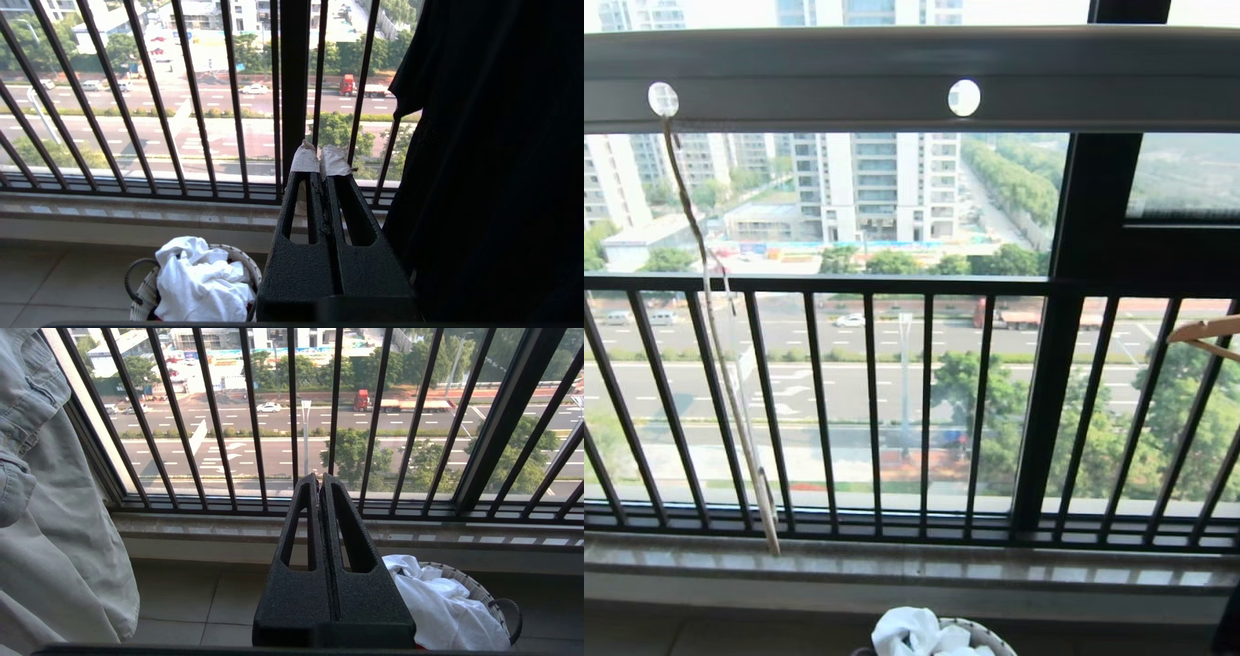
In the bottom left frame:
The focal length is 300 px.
Question: Which object lies further away from the lens, pixel (383,431) or the garment at (438,606)?
Answer: Pixel (383,431), it's more distant.

Question: How far off is pixel (331,399) from whoever took this picture?
Answer: I'd estimate 91.5 cm.

Question: Does pixel (240,516) sit beyond the 81 cm mark from the camera?
Answer: Yes.

Question: What's the length of the vector from the garment at (438,606) to pixel (232,597)?
Answer: Best guess: 85.1 cm.

Question: Which one is more distant from the lens: pixel (512,636) or pixel (232,597)?
Answer: Pixel (232,597) is deeper.

Question: From this vantage point, how far off is pixel (187,449)?
Answer: Pixel (187,449) sits about 106.6 cm away.

Question: Checking: how far is pixel (192,467) from my camera right now?
Answer: The depth is 112.3 cm.

